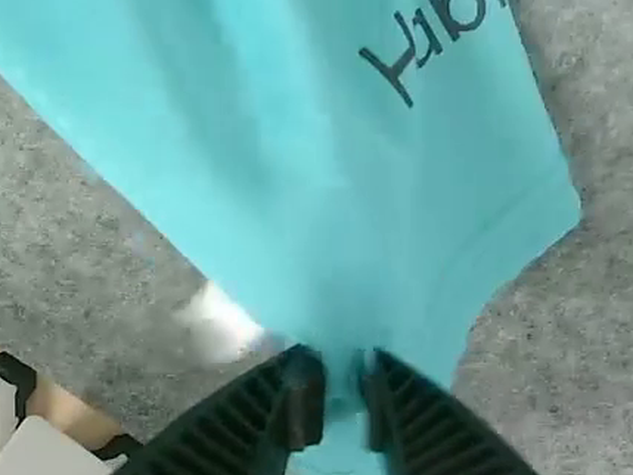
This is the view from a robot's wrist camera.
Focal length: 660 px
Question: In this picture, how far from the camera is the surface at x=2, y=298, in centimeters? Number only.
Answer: 24.0

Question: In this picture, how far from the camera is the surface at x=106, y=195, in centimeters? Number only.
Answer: 22.2

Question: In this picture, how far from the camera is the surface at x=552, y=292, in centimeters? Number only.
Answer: 22.4

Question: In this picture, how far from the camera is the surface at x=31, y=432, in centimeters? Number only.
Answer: 22.1

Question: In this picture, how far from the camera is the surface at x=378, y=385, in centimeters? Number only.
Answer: 11.9

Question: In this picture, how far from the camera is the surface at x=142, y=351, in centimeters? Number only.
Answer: 24.5

